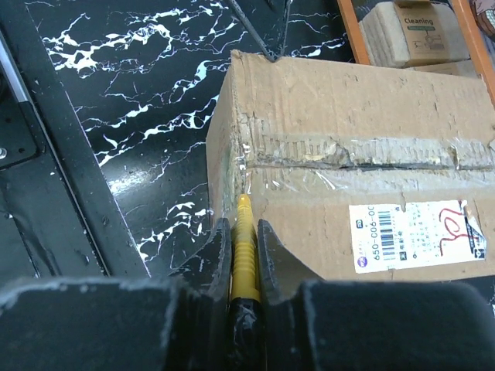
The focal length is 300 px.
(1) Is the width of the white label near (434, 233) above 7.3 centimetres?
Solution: No
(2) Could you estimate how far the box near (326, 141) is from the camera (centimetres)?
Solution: Its depth is about 23.6 centimetres.
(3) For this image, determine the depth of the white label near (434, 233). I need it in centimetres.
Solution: It's about 24.3 centimetres away.
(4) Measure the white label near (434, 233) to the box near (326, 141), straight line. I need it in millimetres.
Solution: Best guess: 116 millimetres.
